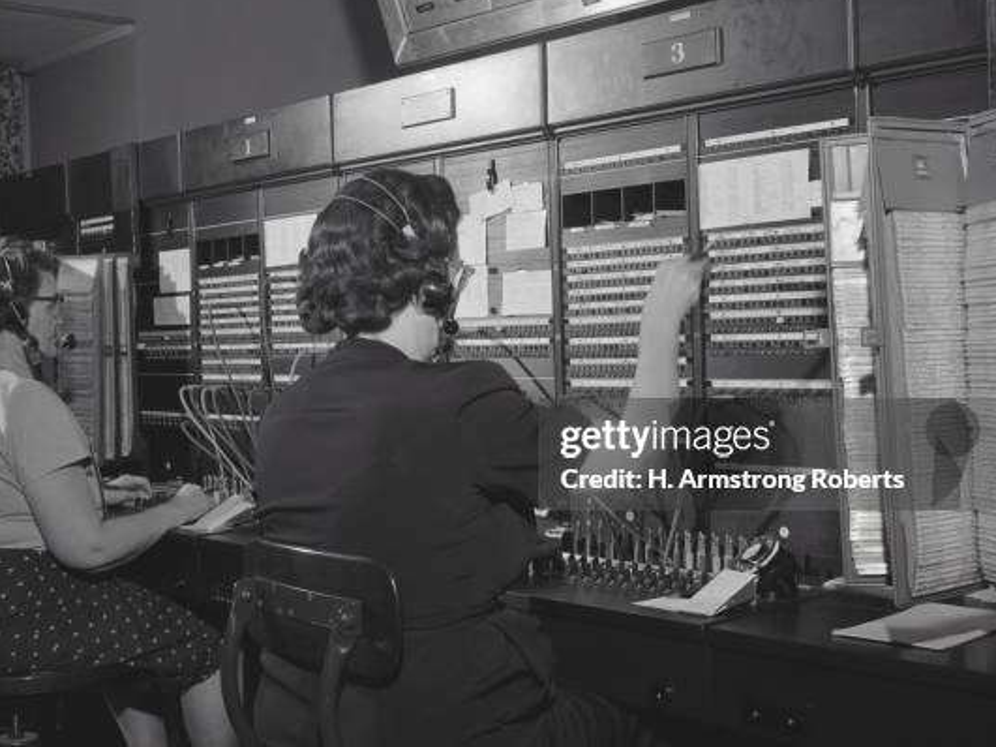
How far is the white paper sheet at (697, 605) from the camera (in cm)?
216.4
